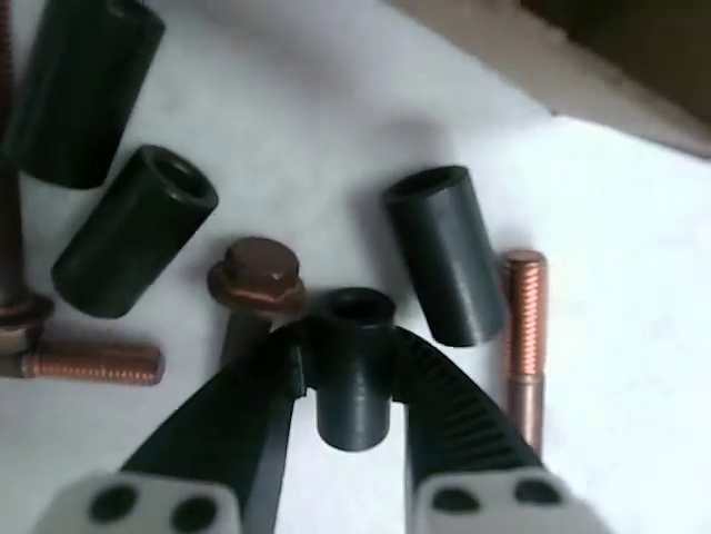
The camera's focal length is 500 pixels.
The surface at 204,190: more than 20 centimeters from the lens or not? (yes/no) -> No.
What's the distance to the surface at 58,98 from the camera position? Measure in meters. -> 0.085
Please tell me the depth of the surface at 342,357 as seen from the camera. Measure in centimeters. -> 10.9
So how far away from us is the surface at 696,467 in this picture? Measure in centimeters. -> 13.3
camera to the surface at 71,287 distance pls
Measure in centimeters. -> 9.9
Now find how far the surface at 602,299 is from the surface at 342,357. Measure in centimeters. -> 6.0
